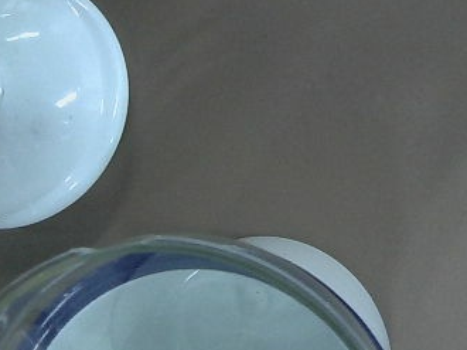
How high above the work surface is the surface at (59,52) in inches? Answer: 1.0 inches
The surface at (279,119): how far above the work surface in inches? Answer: 0.0 inches
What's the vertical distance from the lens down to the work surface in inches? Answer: 10.3 inches
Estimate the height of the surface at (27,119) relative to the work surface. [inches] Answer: 1.2 inches
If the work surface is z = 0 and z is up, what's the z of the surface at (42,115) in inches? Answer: 1.1 inches
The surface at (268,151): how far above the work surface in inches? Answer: 0.0 inches
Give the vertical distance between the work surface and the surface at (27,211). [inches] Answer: 0.8 inches
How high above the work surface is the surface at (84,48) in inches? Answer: 0.9 inches
